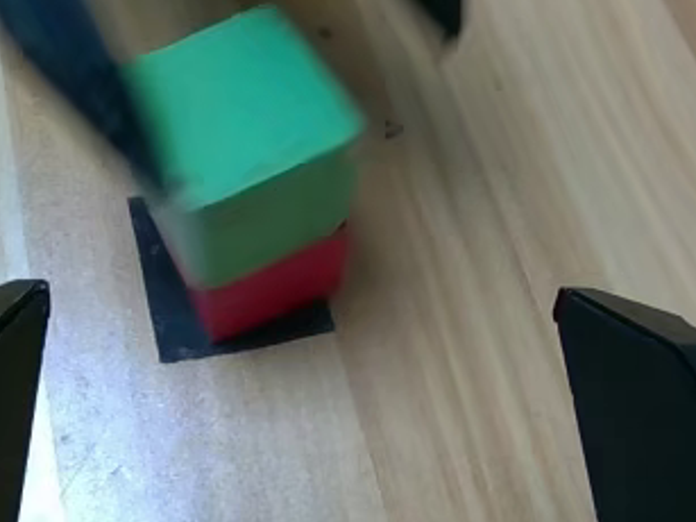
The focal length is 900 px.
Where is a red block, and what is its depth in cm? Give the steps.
Location: (302, 278)
Opposite edges: (200, 316), (345, 258)
Apparent size = sqrt((345 - 200)^2 + (316 - 258)^2) = 156 px
Real size ≈ 4.1 cm
Distance = focal length * real size / apparent size = 900 * 4.1 / 156 = 23.7 cm
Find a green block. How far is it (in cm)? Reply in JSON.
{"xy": [252, 123], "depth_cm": 18.3}
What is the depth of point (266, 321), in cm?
24.6
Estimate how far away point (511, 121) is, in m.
0.28
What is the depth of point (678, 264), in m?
0.25
